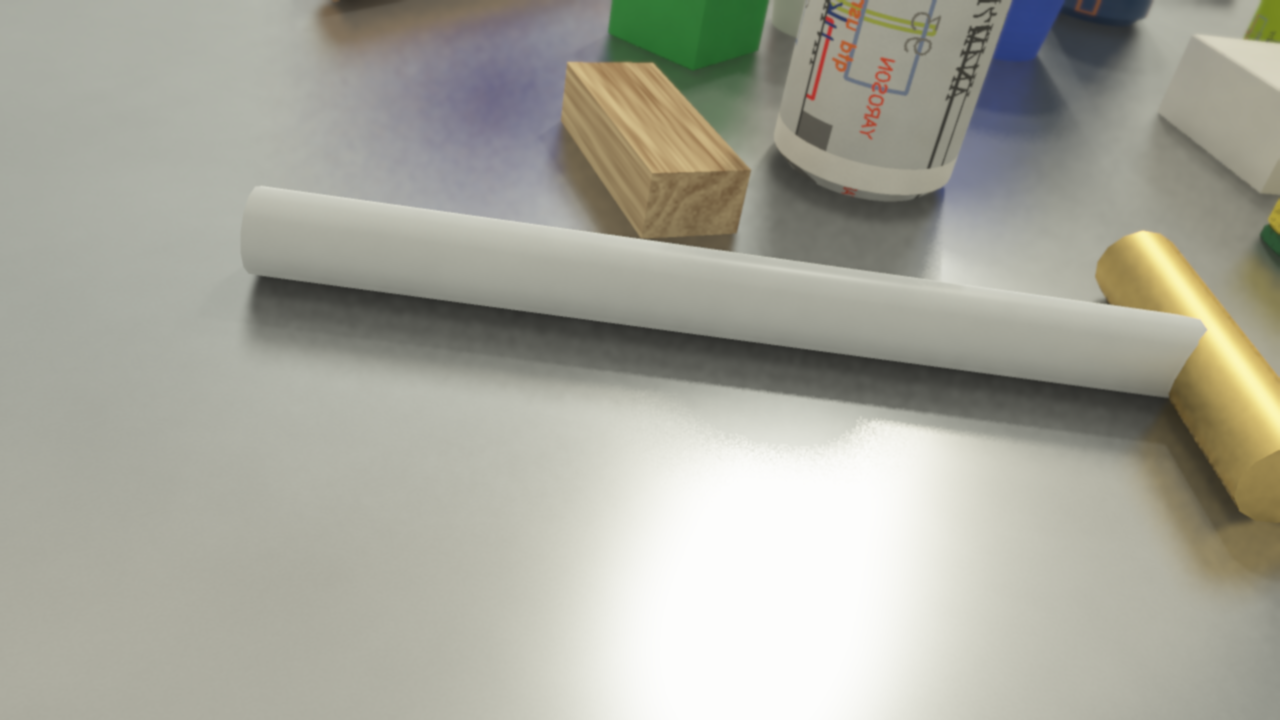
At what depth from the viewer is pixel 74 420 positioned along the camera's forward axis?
0.800 feet

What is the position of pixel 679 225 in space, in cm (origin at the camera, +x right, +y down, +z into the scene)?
(1.3, -4.5, 35.5)

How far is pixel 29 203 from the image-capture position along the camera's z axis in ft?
1.035

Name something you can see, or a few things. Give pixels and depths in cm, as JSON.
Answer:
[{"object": "hammer", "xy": [817, 309], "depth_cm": 29.5}]

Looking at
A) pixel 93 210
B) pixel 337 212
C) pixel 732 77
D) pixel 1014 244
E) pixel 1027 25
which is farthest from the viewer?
pixel 1027 25

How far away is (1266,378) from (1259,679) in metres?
0.091

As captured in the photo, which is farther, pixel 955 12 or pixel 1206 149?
pixel 1206 149

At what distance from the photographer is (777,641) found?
221 mm

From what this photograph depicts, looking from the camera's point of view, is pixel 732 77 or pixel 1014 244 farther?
pixel 732 77

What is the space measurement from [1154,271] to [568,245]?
18.7cm

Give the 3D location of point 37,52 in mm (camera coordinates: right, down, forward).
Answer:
(-229, -117, 401)

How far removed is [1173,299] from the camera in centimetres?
32.0

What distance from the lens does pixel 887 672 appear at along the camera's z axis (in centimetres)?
21.9

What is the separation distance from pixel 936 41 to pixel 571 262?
6.38 inches

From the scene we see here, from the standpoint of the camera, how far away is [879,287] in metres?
0.298

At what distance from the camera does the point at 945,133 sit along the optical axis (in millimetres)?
387

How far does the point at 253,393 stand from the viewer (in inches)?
10.26

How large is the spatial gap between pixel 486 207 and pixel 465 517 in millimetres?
146
